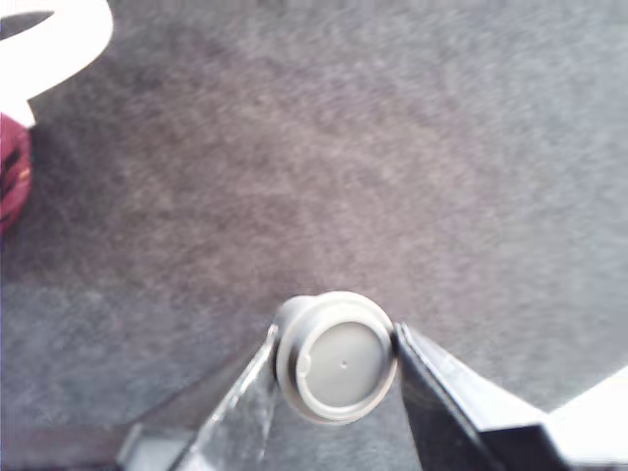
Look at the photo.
i need the depth for the dark grey felt-like mat seen at 353,148
Answer in centimeters. 16.4 cm.
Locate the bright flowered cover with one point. I can't see the bright flowered cover here.
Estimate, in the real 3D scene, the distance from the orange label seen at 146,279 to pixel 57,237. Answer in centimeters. This photo doesn't show any orange label.
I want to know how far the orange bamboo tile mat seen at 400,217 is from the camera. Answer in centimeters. I can't spot any orange bamboo tile mat.
